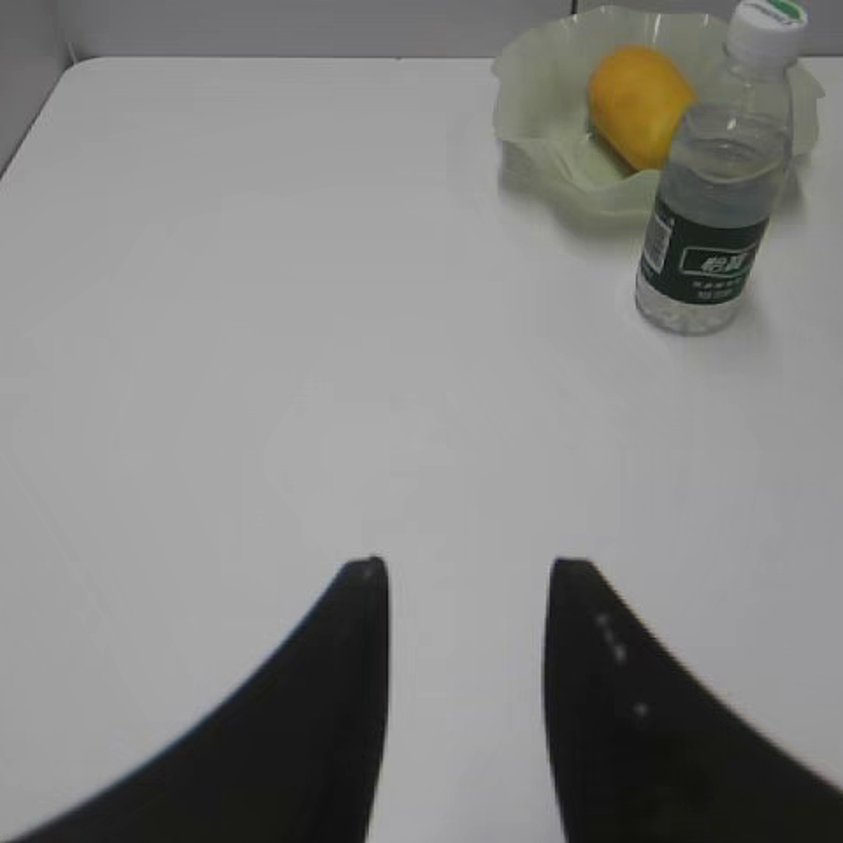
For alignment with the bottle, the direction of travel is right.
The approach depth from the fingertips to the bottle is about thirty-one centimetres.
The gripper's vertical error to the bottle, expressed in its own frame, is four centimetres up.
